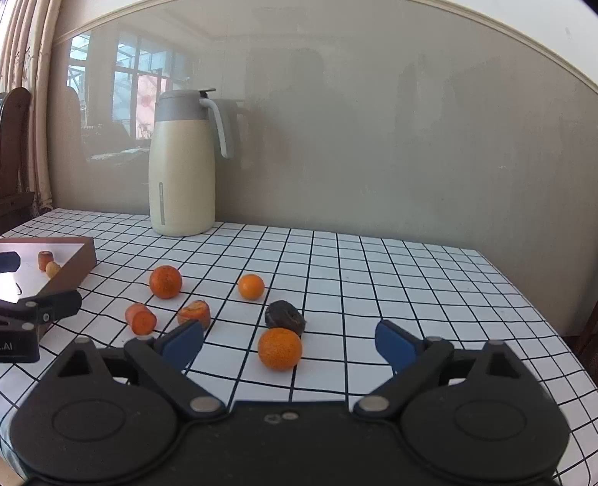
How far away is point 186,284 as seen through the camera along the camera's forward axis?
1.156ft

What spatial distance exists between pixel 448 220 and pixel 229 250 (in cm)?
45.6

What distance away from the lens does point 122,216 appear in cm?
58.1

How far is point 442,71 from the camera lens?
0.46 m

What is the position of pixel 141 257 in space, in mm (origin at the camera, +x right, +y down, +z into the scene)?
(-250, 22, 408)

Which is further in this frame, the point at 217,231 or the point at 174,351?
the point at 217,231

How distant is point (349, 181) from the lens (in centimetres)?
56.2

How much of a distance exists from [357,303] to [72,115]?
850 mm

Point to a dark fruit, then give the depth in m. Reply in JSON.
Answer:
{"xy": [284, 317], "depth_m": 0.266}

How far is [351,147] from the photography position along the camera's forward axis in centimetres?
53.9

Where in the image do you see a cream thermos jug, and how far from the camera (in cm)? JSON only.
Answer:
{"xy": [183, 162], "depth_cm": 45.1}

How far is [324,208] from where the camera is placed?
0.59 m

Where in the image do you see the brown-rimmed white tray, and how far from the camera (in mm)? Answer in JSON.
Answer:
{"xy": [77, 262], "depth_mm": 306}

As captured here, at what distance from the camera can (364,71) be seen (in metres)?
0.48

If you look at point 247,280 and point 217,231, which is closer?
point 247,280

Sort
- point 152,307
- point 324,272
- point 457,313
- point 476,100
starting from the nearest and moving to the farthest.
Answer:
1. point 152,307
2. point 457,313
3. point 324,272
4. point 476,100

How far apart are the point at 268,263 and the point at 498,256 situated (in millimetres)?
550

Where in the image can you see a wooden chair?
[8,155]

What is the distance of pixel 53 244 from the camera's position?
33.7 cm

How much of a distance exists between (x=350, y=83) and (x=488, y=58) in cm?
33.7

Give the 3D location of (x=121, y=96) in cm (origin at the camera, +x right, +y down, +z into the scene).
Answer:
(-42.4, -36.2, 53.1)
